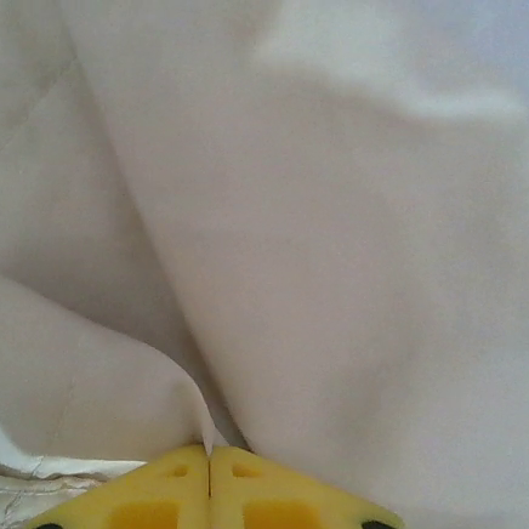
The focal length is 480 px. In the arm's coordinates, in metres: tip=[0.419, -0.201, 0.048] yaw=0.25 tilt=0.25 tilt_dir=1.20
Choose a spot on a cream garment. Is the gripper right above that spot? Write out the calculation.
Cream garment: at (268, 219)
Spot straight below the gripper: (195, 412)
Gap right in the image: about 0.017 m
Gap up in the image: about 0.046 m
Image right, in the arm's axes = (cos(yaw), sin(yaw)) = (cos(0.25), sin(0.25)) = (0.969, 0.247)
Image up, in the arm's axes = (-sin(yaw), cos(yaw)) = (-0.247, 0.969)
Move = gap right * image right + gap up * image up = 0.017 * (0.969, 0.247) + 0.046 * (-0.247, 0.969) = (0.005, 0.049) m
Target = tip + move = (0.419, -0.201) + (0.005, 0.049) = (0.424, -0.152) m
Distance to move = sqrt(0.005^2 + 0.049^2) = 0.049 m
Lined up (within 0.02 m)? 0.049 >= 0.02, so no
